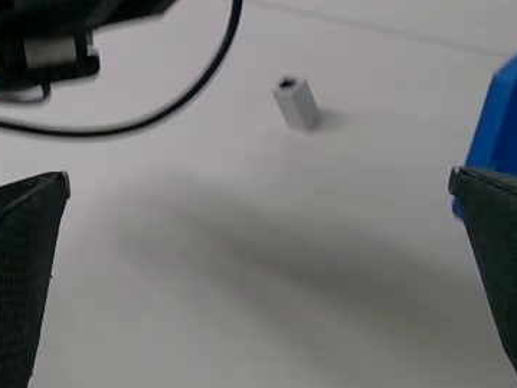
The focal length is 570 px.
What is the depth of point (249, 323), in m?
0.288
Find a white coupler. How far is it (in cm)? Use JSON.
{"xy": [295, 101], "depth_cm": 38.2}
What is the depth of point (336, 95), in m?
0.406
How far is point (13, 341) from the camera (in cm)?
7.1
